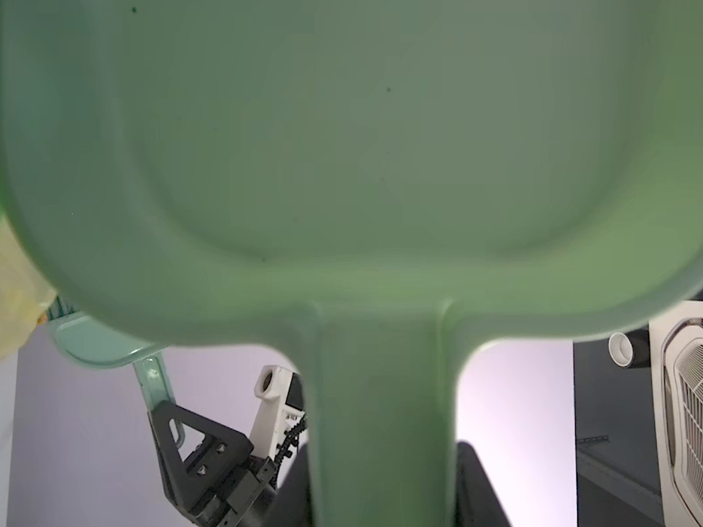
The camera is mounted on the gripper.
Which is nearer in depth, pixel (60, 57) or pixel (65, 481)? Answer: Pixel (60, 57)
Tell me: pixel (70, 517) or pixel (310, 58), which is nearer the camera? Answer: Pixel (310, 58)
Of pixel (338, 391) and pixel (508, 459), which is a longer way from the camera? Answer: Pixel (508, 459)
